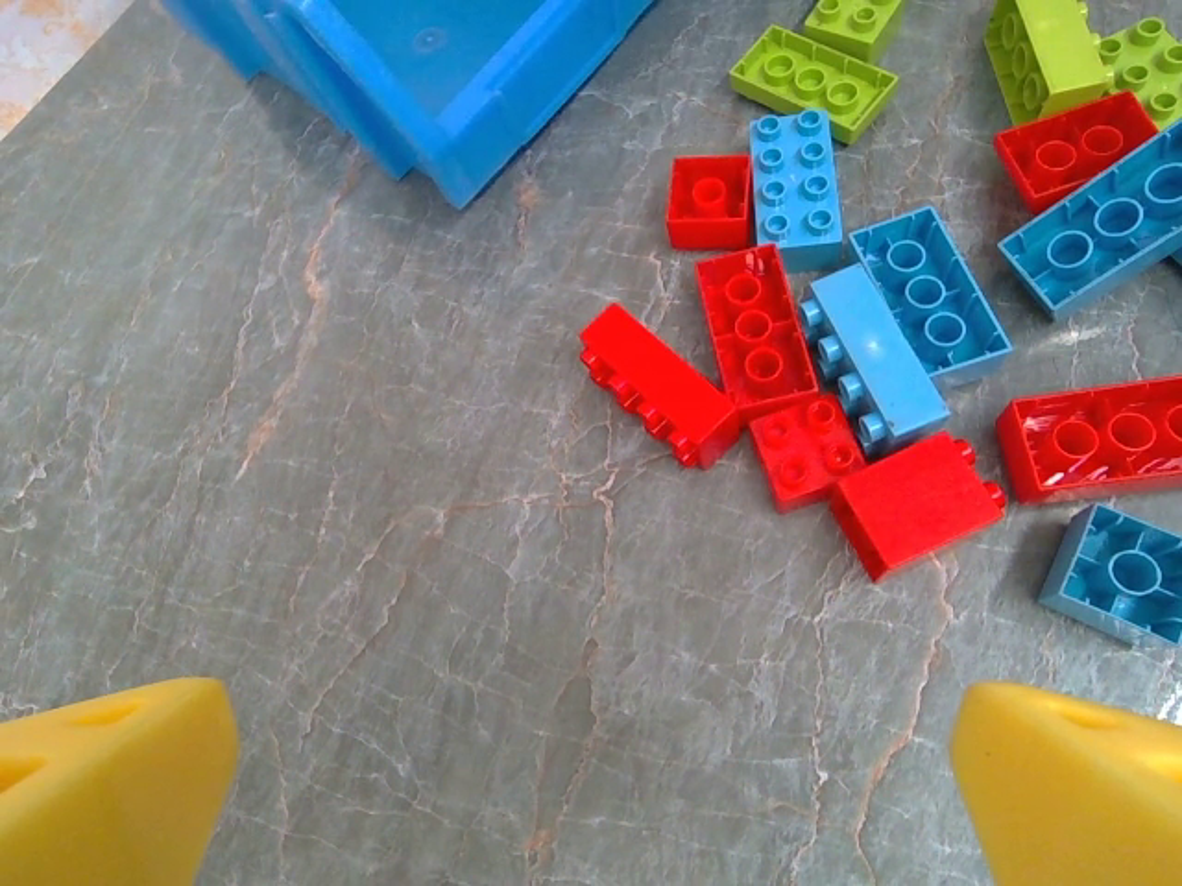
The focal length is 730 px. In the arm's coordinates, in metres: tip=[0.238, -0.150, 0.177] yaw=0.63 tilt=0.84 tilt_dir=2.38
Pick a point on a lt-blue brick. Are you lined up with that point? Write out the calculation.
Lt-blue brick: pixel (889, 392)
Spot straight below the gripper: (695, 720)
Offset right in the image ≈ 0.072 m
Offset up in the image ≈ 0.099 m
Image right, in the arm's axes = (cos(yaw), sin(yaw)) = (cos(0.63), sin(0.63)) = (0.808, 0.589)
Image up, in the arm's axes = (-sin(yaw), cos(yaw)) = (-0.589, 0.808)
Move = offset right · image right + offset up · image up = 0.072 · (0.808, 0.589) + 0.099 · (-0.589, 0.808) = (0.000, 0.122) m
Goal = tip + move = (0.238, -0.150) + (0.000, 0.122) = (0.238, -0.028) m
Distance to move = √(0.000² + 0.122²) = 0.122 m
Lined up (within 0.02 m)? 0.122 ≥ 0.02, so no
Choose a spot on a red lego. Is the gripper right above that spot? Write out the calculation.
Red lego: pixel (684, 410)
Spot straight below the gripper: (695, 720)
Offset right in the image ≈ 0.004 m
Offset up in the image ≈ 0.101 m
Image right, in the arm's axes = (cos(yaw), sin(yaw)) = (cos(0.63), sin(0.63)) = (0.808, 0.589)
Image up, in the arm's axes = (-sin(yaw), cos(yaw)) = (-0.589, 0.808)
Move = offset right · image right + offset up · image up = 0.004 · (0.808, 0.589) + 0.101 · (-0.589, 0.808) = (-0.056, 0.084) m
Goal = tip + move = (0.238, -0.150) + (-0.056, 0.084) = (0.182, -0.066) m
Distance to move = √((-0.056)² + 0.084²) = 0.101 m
Lined up (within 0.02 m)? 0.101 ≥ 0.02, so no
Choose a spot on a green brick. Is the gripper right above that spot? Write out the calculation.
Green brick: pixel (789, 72)
Spot straight below the gripper: (695, 720)
Offset right in the image ≈ 0.059 m
Offset up in the image ≈ 0.261 m
Image right, in the arm's axes = (cos(yaw), sin(yaw)) = (cos(0.63), sin(0.63)) = (0.808, 0.589)
Image up, in the arm's axes = (-sin(yaw), cos(yaw)) = (-0.589, 0.808)
Move = offset right · image right + offset up · image up = 0.059 · (0.808, 0.589) + 0.261 · (-0.589, 0.808) = (-0.106, 0.246) m
Goal = tip + move = (0.238, -0.150) + (-0.106, 0.246) = (0.132, 0.096) m
Distance to move = √((-0.106)² + 0.246²) = 0.268 m
Lined up (within 0.02 m)? 0.268 ≥ 0.02, so no
